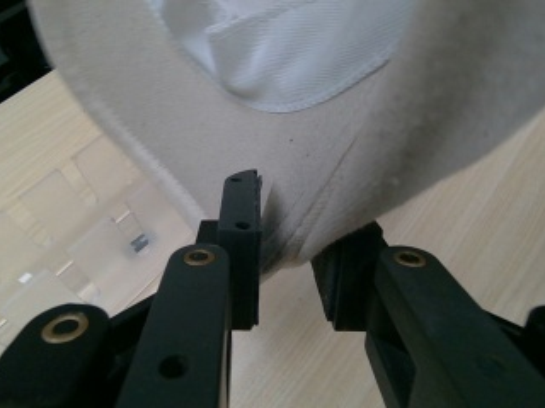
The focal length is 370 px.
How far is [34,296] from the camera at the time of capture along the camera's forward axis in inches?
6.91

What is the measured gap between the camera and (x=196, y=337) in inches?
2.17

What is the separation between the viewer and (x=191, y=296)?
0.210ft

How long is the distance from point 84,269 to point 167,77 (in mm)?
109

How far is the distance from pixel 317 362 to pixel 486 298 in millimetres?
97

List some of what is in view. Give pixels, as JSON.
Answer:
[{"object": "cloth", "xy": [237, 111]}, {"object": "clear tray", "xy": [26, 247]}]

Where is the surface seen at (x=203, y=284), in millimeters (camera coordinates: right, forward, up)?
(-13, 67, -15)

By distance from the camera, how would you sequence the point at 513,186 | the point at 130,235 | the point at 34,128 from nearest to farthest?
the point at 130,235 < the point at 513,186 < the point at 34,128

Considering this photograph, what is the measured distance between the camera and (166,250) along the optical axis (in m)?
0.234

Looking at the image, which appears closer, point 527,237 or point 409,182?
point 409,182

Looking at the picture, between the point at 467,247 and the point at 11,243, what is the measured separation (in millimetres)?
275

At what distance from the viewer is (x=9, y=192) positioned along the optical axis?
0.319 meters

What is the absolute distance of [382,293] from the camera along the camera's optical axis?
0.248 ft

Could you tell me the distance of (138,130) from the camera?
0.179 metres

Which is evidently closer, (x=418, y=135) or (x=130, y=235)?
(x=418, y=135)

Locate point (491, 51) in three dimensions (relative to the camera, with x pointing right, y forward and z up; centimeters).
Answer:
(3.8, 6.5, 2.6)

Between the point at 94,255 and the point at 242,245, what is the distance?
0.142 m

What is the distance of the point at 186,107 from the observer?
0.578ft
